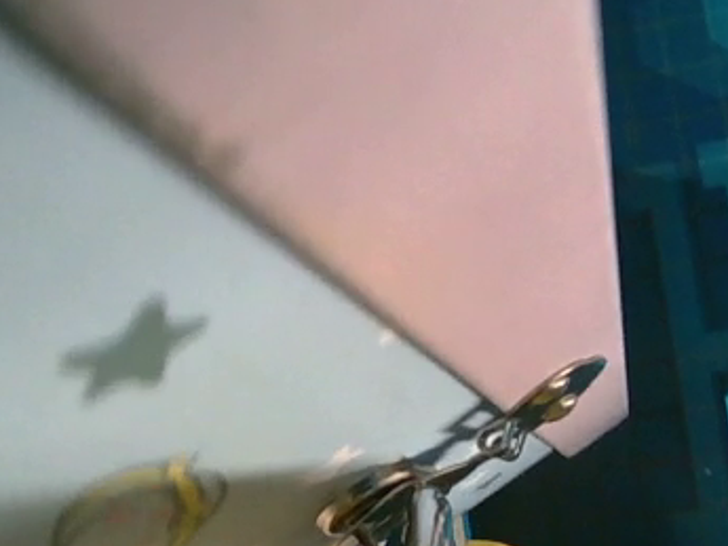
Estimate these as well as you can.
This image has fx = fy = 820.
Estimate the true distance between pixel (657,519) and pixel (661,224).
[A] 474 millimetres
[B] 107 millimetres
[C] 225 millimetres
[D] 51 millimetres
[C] 225 millimetres
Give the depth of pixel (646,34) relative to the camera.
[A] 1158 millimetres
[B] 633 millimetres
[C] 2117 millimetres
[B] 633 millimetres
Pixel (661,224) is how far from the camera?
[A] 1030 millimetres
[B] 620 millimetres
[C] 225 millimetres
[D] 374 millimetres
[B] 620 millimetres
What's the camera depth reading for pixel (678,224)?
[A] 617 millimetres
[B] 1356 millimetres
[A] 617 millimetres
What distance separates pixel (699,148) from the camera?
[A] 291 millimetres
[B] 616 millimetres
[B] 616 millimetres
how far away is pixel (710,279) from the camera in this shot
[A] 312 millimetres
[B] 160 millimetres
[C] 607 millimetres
[C] 607 millimetres
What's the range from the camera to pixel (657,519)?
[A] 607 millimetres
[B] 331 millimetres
[A] 607 millimetres
